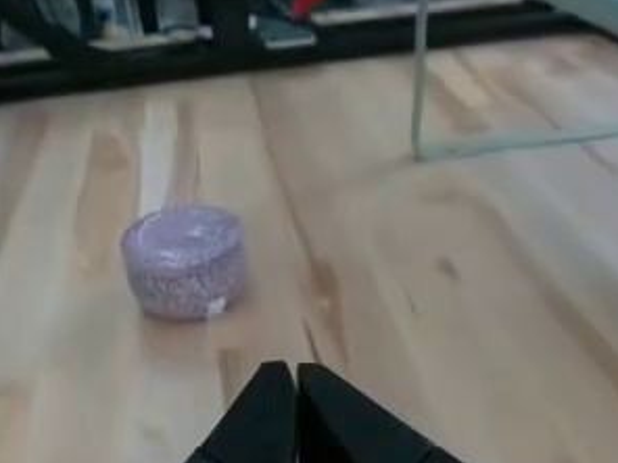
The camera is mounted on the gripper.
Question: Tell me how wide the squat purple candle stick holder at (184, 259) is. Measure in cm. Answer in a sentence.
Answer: Measured across, the squat purple candle stick holder at (184, 259) comes to 6.1 centimetres.

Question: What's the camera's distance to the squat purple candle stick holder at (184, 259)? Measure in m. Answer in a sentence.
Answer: The camera sees the squat purple candle stick holder at (184, 259) at a depth of 0.329 metres.

